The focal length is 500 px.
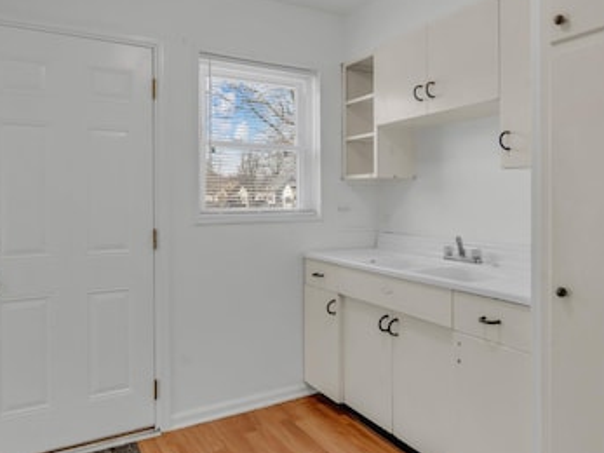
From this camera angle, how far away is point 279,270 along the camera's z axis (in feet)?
10.4

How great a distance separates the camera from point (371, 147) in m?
3.35

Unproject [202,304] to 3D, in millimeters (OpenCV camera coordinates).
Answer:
(-551, 437, 2942)

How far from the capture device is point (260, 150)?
3194mm

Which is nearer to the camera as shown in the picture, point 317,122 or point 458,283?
point 458,283

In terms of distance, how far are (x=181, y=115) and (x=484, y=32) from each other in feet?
5.47

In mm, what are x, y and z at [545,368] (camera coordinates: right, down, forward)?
(761, 439, 1491)

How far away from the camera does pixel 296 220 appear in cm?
319

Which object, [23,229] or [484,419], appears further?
[23,229]

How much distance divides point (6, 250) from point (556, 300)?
2409 millimetres

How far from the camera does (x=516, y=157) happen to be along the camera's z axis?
2018mm

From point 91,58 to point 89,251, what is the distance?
0.99m

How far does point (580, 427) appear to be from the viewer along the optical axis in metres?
1.37

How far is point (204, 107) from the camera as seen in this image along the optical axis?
9.88 feet

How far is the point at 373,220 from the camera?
3452mm

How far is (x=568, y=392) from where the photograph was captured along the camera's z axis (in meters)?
1.40

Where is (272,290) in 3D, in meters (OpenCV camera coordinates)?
(-0.17, 0.39, 3.14)

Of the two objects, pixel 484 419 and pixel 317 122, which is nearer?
pixel 484 419

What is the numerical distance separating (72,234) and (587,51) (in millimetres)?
2412

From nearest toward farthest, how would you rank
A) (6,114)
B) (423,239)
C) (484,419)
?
(484,419) → (6,114) → (423,239)

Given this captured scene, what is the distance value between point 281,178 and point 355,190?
52cm

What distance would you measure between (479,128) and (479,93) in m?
0.44

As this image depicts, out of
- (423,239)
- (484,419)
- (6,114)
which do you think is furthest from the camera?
(423,239)
